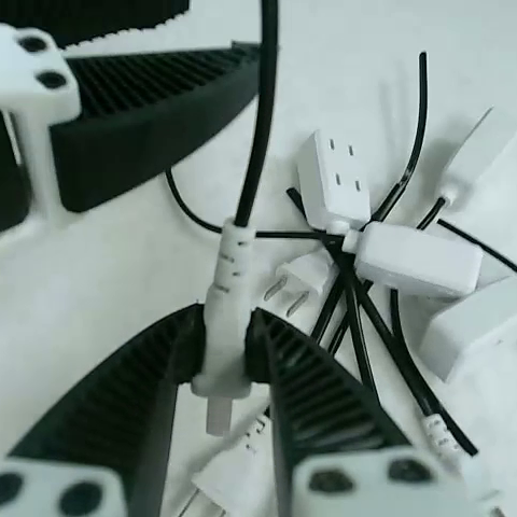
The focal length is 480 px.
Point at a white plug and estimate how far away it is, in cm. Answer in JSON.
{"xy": [334, 191], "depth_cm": 22.8}
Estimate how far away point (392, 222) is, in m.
0.252
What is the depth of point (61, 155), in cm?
8.9
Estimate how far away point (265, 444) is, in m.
0.199
